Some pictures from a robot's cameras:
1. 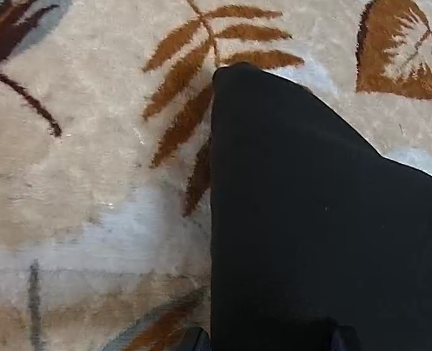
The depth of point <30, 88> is 14.8 cm.
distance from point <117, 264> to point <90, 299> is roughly 1.8 cm
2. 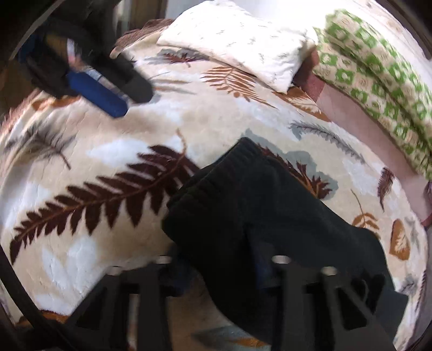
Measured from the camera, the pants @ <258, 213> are 11.7 cm away.
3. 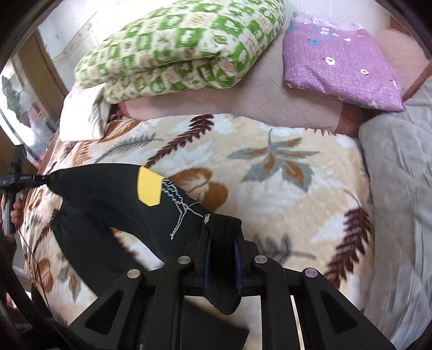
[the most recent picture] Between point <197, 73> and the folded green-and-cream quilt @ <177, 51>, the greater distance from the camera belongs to point <197, 73>.
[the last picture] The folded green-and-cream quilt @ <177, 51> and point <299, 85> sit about 22.0 cm from each other.
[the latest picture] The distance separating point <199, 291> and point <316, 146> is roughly 33.5 cm.
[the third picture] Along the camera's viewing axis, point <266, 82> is 28.6 cm out.
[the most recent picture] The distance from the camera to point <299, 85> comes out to 24.2 cm.
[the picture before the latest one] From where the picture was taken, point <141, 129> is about 15.9 cm away.
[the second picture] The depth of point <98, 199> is 10.9 cm.
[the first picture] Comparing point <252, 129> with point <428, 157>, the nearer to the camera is point <252, 129>.
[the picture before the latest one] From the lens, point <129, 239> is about 10.3 cm away.
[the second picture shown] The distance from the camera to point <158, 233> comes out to 11.3 cm.
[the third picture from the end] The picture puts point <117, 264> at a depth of 14.6 cm.
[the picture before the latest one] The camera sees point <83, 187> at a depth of 10.8 cm.
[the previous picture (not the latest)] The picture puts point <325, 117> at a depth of 33.1 cm.
